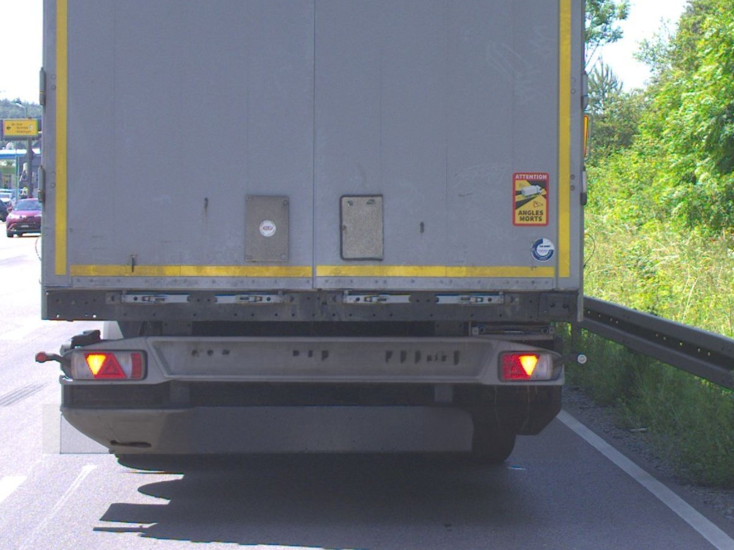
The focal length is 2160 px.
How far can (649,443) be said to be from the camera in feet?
48.3

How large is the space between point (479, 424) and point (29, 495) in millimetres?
2751

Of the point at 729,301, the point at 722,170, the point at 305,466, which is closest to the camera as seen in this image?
the point at 305,466

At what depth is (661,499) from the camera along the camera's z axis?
11588 mm

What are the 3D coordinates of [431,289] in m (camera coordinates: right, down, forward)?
(0.31, 0.07, 10.27)

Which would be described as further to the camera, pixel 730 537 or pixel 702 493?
pixel 702 493

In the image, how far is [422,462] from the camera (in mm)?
13078

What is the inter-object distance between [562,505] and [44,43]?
3.52 metres

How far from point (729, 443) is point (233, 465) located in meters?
2.96

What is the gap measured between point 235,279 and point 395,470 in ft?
10.2

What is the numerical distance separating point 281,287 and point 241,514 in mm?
1398

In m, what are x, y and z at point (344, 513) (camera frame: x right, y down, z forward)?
(-0.11, 1.19, 10.90)

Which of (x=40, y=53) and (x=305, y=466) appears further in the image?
(x=305, y=466)

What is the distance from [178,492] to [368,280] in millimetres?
2274

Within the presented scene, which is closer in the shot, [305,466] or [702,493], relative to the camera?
[702,493]

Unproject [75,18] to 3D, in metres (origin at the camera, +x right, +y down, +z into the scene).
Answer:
(-1.35, -1.18, 10.03)

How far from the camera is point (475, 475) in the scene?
12673 mm

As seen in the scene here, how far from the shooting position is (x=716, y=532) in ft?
34.3

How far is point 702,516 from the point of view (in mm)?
10977

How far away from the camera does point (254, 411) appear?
11164mm

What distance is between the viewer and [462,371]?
10.3 meters

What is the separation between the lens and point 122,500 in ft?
34.3

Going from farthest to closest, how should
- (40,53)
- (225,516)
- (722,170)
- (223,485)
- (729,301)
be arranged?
(722,170) → (729,301) → (223,485) → (225,516) → (40,53)
